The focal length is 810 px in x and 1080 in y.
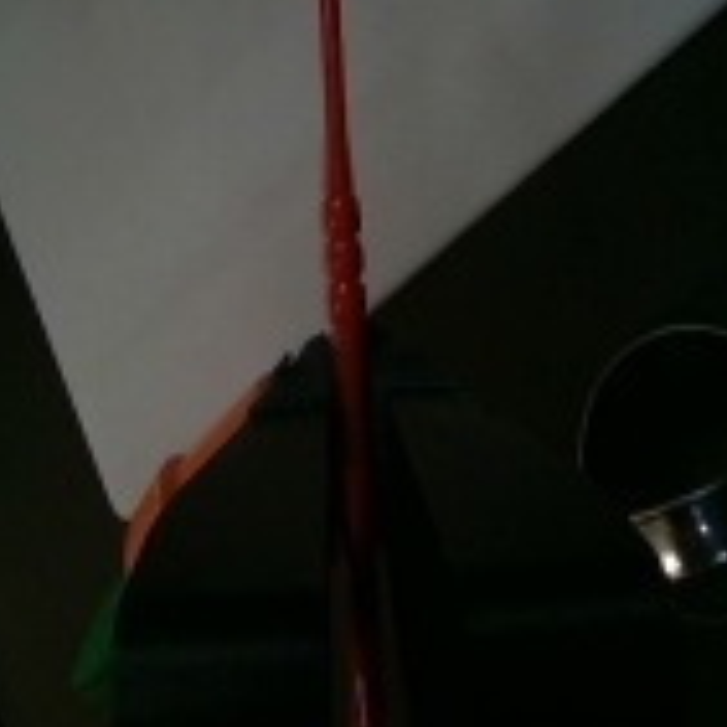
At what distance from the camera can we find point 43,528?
329 millimetres

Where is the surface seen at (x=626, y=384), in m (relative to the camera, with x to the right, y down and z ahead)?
(0.066, 0.004, 0.207)

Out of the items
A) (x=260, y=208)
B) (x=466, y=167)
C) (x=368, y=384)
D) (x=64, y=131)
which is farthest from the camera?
(x=64, y=131)

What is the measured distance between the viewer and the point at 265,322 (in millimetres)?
277

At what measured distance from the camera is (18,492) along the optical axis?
1.093 ft

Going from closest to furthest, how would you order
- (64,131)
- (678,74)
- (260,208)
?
1. (678,74)
2. (260,208)
3. (64,131)

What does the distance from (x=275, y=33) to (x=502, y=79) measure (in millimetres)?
79

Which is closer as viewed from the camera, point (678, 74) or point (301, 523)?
point (301, 523)

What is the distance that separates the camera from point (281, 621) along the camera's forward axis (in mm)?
74

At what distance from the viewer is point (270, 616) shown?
0.243ft

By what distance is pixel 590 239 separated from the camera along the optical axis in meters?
0.234

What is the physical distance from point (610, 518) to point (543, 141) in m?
0.164

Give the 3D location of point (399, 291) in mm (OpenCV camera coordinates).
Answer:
(11, -18, 258)

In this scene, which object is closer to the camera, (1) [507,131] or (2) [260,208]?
(1) [507,131]

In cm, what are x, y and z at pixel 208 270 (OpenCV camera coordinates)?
(-5.5, -2.5, 28.5)

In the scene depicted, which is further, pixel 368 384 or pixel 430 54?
pixel 430 54

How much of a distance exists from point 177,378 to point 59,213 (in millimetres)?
73

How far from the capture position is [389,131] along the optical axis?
25.2 centimetres

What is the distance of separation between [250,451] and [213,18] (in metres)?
0.203

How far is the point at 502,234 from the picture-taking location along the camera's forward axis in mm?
244

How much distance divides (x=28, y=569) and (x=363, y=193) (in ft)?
0.630

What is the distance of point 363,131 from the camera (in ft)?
0.840
